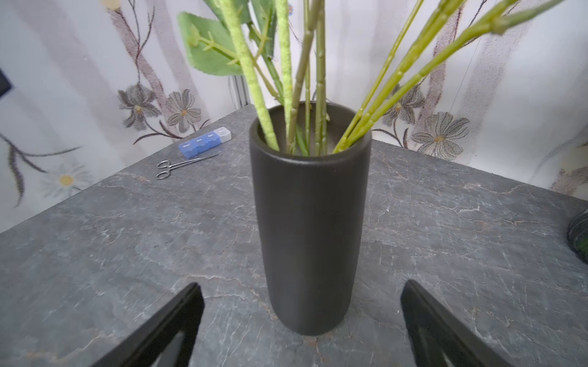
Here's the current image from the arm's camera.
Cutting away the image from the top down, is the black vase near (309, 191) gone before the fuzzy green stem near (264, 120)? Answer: no
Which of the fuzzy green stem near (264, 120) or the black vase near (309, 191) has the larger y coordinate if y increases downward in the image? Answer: the black vase
